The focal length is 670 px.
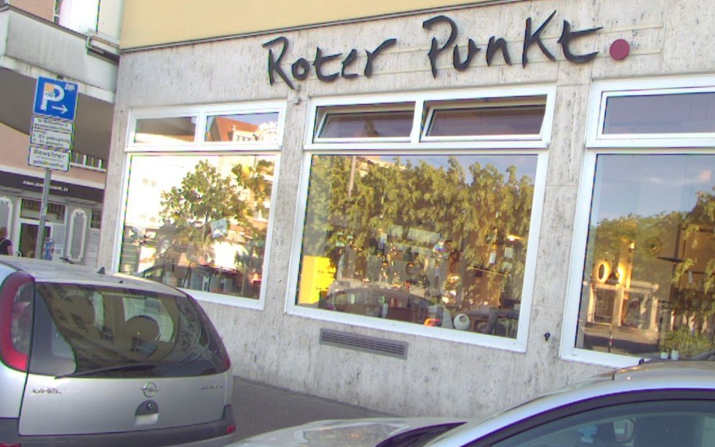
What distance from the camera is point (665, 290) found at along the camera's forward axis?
10.6m

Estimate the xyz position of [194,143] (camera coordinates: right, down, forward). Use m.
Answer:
(-2.22, -1.04, 9.84)

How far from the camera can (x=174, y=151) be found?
10038 millimetres

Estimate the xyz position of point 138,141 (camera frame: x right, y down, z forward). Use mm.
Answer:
(-3272, -1157, 10875)

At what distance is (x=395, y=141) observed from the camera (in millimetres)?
7748

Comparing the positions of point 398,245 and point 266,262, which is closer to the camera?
point 266,262

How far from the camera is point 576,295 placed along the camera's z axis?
6.15 m

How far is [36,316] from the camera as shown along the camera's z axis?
3612mm

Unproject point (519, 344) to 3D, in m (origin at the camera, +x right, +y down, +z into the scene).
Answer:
(1.62, 1.15, 6.44)

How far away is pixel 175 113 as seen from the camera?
33.5 ft

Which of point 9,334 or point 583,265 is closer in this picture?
point 9,334

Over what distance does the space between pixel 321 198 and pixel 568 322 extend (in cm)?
376

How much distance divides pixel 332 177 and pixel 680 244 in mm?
6148

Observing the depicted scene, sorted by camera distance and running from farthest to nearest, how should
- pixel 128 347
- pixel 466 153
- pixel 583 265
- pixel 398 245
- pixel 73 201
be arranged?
pixel 398 245
pixel 73 201
pixel 466 153
pixel 583 265
pixel 128 347

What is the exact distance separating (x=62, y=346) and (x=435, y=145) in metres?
4.52

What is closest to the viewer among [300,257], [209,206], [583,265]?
[583,265]

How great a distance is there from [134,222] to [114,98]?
1869 millimetres

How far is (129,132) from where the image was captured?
1083 cm

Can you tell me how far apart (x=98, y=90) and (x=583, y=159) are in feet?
25.4

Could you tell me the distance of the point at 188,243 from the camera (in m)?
10.4

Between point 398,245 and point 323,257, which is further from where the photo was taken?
point 398,245

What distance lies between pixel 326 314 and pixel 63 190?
21.8 meters

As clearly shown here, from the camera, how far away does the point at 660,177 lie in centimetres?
1097
